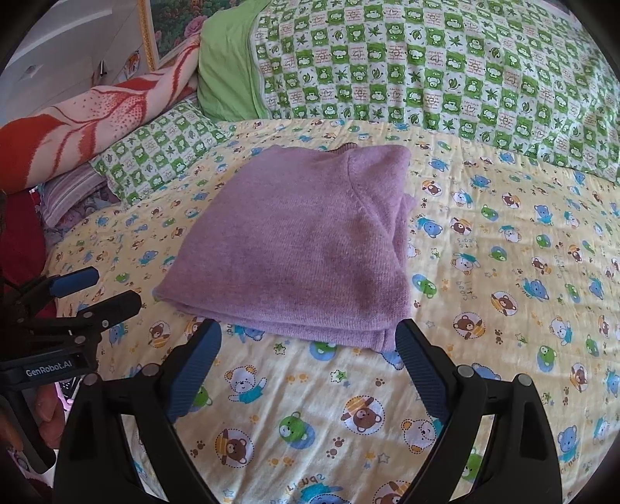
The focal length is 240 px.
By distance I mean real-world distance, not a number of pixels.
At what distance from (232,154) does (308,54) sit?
0.288m

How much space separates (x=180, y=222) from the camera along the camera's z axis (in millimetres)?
356

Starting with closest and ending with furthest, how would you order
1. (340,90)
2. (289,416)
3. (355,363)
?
1. (289,416)
2. (355,363)
3. (340,90)

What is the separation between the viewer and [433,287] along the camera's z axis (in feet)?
0.693

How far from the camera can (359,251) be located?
16.3 centimetres

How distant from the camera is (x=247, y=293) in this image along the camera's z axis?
0.182 metres

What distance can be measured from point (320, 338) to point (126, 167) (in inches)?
22.93

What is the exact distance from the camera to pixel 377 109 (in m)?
0.420

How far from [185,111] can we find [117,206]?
312 mm

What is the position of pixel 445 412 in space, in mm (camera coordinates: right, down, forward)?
(46, 52, 57)

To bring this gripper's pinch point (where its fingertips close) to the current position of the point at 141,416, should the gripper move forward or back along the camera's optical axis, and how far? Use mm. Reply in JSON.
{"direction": "back", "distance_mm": 86}

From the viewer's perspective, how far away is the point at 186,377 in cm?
7.0

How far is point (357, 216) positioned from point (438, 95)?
1.203ft

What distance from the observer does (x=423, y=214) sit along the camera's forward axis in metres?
0.283

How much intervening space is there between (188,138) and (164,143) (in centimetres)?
6.6

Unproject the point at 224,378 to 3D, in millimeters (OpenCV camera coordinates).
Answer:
(-67, 99, 166)

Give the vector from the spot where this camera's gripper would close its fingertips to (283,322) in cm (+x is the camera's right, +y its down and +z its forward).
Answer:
(-2.0, 1.4, 4.8)

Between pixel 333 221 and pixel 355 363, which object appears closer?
pixel 355 363

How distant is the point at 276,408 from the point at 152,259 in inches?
10.75

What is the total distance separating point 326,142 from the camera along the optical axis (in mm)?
421

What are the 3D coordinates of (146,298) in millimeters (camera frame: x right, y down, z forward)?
(-195, 51, 238)

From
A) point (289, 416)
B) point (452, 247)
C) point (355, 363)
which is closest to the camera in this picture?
point (289, 416)

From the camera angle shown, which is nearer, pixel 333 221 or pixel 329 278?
pixel 329 278

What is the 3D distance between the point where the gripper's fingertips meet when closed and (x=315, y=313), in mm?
29

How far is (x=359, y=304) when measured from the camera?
0.149m

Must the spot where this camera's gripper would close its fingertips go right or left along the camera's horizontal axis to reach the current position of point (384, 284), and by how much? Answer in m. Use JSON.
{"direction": "right", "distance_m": 0.047}
